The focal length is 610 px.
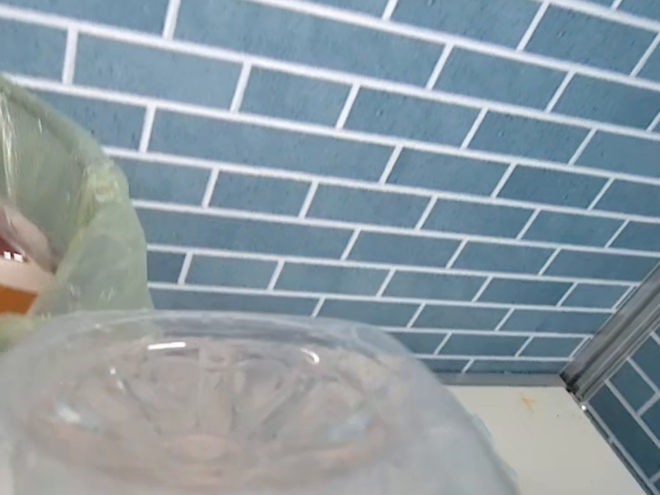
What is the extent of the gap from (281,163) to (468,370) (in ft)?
1.404

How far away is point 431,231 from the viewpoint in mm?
647

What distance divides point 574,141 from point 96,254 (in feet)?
1.709

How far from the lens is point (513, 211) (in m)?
0.671

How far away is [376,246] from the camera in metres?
0.629

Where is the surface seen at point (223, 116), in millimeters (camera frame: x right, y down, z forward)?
(-86, -92, 476)

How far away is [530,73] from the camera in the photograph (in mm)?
570

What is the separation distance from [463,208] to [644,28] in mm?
187

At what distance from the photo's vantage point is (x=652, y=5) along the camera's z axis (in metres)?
0.577

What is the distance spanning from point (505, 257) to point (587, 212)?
88 mm

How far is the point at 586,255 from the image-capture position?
30.09 inches

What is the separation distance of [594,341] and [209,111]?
632 millimetres

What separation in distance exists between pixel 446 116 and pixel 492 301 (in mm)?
267

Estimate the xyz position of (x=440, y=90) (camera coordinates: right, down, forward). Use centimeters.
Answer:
(8.1, -11.5, 54.5)

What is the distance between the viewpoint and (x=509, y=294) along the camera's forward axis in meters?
0.759

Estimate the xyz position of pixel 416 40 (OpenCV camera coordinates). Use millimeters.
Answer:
(58, -143, 507)

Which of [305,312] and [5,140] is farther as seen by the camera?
[305,312]

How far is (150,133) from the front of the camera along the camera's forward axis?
45.9cm

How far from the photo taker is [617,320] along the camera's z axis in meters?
0.866
